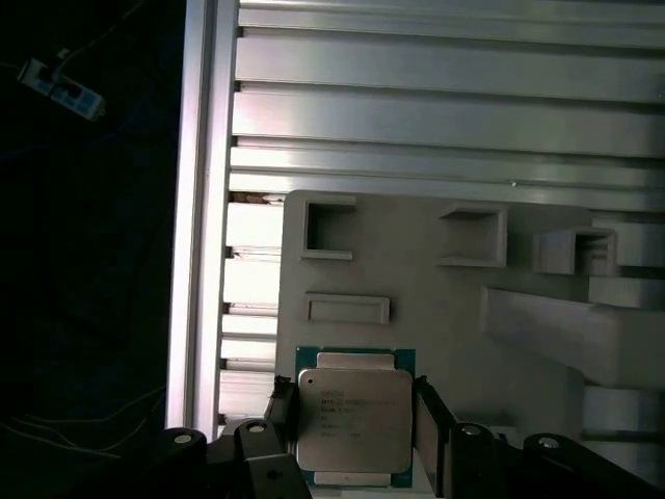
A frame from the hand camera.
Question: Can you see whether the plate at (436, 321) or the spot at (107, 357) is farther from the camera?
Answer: the spot at (107, 357)

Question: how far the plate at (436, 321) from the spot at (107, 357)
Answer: roughly 44.2 inches

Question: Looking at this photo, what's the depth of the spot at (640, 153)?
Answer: roughly 11.6 inches

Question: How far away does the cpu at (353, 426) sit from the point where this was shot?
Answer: roughly 5.9 inches

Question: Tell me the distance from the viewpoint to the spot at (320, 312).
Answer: roughly 10.9 inches

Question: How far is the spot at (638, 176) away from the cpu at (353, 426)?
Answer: roughly 11.3 inches

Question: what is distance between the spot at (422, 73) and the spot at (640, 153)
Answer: roughly 6.6 inches

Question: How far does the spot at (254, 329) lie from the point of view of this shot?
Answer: roughly 11.6 inches

